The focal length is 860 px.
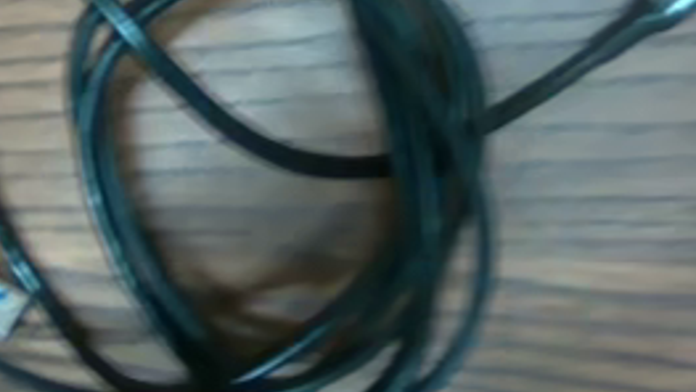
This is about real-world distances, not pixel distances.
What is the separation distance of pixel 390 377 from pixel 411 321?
0.014 meters

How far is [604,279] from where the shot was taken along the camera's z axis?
204 mm

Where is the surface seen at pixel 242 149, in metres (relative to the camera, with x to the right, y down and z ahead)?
(-0.025, -0.011, 0.201)

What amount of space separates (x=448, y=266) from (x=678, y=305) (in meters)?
0.051

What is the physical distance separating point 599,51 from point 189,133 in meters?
0.096

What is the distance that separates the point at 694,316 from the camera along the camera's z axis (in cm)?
20.4

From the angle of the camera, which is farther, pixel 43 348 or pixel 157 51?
pixel 43 348

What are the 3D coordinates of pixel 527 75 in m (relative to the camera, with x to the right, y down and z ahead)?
(0.040, -0.028, 0.200)

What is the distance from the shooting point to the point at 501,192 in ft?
0.667

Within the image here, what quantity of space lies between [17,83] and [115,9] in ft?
0.136

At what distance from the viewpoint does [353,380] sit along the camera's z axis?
20.7cm

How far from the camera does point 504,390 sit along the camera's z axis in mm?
208

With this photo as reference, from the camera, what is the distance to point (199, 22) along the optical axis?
202mm

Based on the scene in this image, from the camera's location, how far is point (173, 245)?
0.681 feet

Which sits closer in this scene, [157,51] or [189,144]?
[157,51]

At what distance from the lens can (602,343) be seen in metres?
0.206

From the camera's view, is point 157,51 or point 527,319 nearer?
point 157,51

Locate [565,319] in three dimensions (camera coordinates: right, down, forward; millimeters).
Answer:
(49, 28, 206)

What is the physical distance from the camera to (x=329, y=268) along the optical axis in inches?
8.13

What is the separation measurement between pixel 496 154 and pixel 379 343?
50 millimetres

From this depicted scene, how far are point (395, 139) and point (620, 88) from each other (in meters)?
0.054
